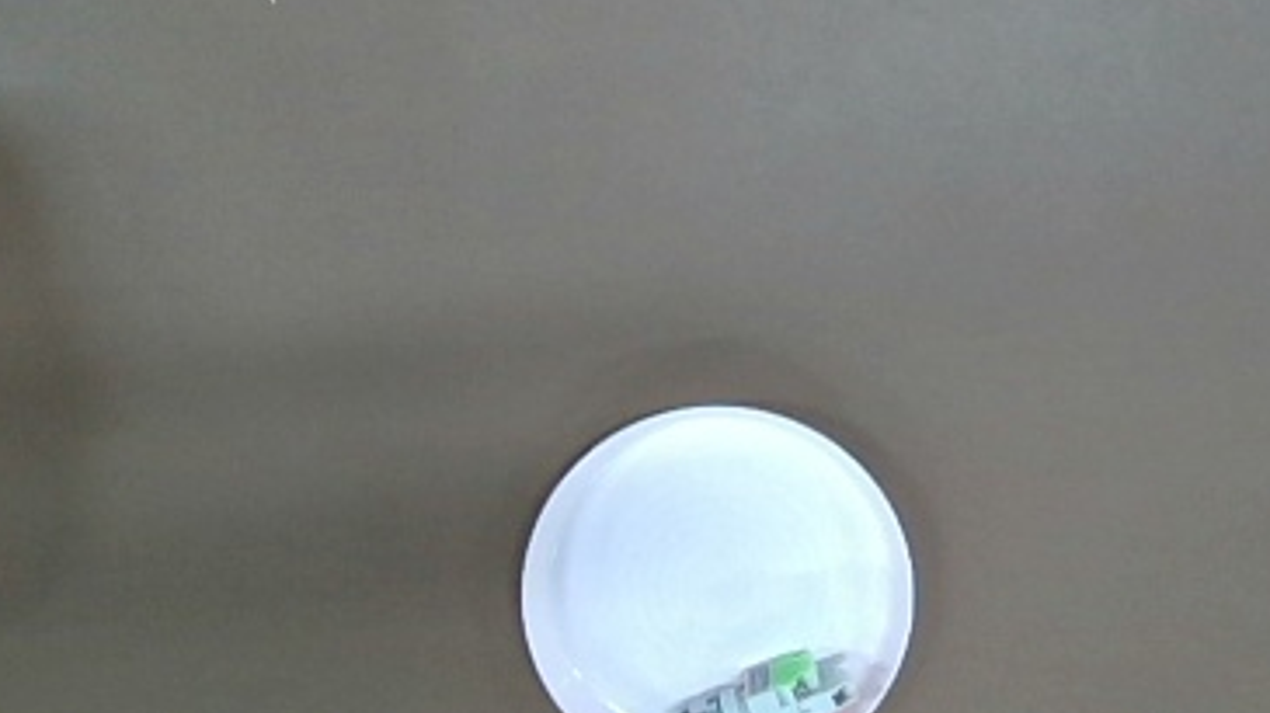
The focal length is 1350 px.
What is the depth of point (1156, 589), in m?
0.654
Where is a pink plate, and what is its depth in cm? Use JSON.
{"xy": [631, 544], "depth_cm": 64.4}
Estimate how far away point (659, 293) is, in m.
0.636
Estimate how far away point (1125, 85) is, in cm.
63.1
